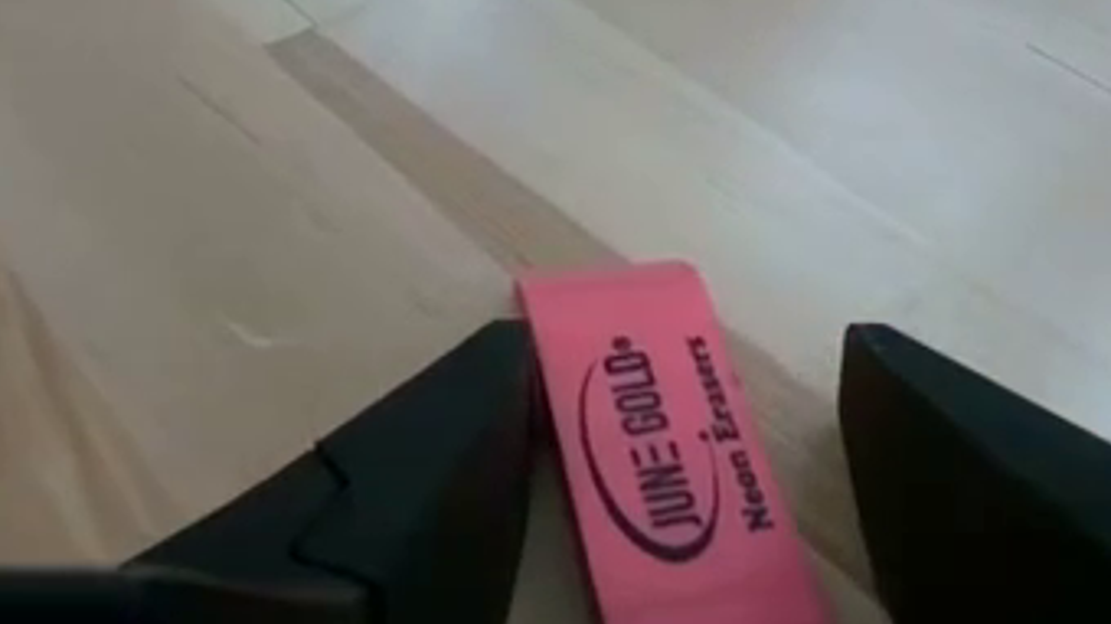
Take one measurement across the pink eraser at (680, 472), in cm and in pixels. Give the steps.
Physical size ≈ 1.9 cm
Endpoints: (572, 501), (762, 451)
Apparent size = √((762 − 572)² + (501 − 451)²) = 196 px
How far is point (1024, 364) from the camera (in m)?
0.12
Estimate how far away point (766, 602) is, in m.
0.09
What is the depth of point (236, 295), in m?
0.12
